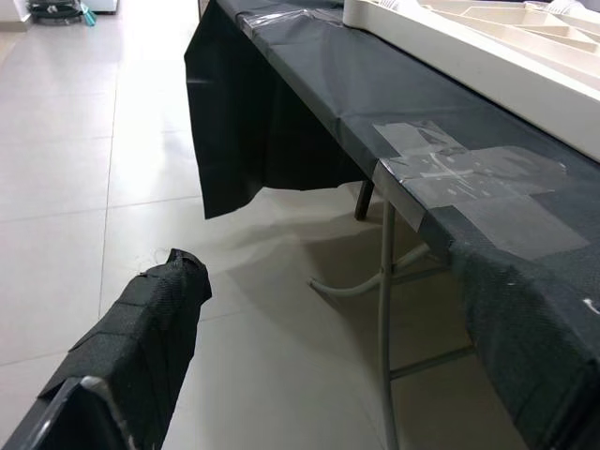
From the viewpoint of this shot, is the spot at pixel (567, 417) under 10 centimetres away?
yes
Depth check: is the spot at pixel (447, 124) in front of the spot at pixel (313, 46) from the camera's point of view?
yes
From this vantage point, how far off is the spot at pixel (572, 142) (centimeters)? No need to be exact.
29 centimetres
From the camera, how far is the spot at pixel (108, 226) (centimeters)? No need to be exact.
118 centimetres
